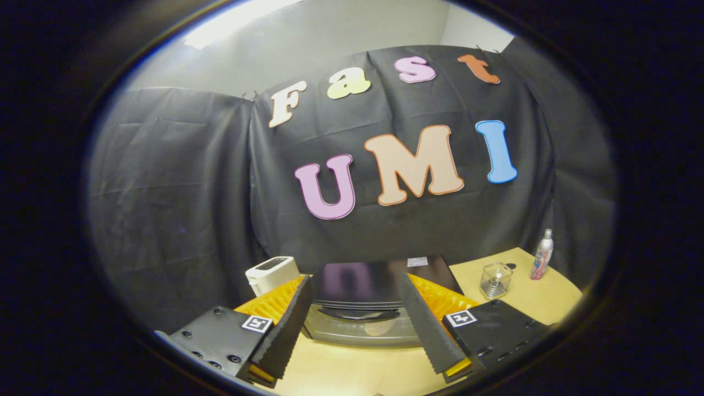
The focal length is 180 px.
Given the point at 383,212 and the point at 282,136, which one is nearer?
the point at 383,212

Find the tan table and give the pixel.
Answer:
(528,293)

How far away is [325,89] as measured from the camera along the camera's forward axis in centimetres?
75.4

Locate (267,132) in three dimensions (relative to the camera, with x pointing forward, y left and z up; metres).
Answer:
(0.893, 0.529, 0.497)

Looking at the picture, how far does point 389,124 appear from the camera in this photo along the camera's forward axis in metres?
0.669

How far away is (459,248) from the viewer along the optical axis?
646 mm

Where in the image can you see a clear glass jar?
(494, 280)

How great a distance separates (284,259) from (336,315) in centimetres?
49.9

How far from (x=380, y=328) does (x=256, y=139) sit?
1.162 meters

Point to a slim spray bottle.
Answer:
(542, 254)

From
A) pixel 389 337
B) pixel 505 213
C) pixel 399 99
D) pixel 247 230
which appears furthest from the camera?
pixel 247 230

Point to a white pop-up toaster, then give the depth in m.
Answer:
(270,273), 0.532 m

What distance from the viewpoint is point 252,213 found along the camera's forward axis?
0.896m

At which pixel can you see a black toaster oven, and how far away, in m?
(374,282), 0.340 m

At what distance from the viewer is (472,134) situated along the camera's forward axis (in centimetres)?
56.4

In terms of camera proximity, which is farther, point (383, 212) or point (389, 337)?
point (383, 212)

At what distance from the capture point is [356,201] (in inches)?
29.69

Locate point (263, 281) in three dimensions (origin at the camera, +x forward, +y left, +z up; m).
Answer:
(0.505, 0.318, -0.301)

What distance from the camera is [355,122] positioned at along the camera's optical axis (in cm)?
71.7

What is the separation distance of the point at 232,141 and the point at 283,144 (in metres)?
0.347

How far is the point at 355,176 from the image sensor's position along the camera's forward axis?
739 millimetres

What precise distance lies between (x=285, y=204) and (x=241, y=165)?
0.392m
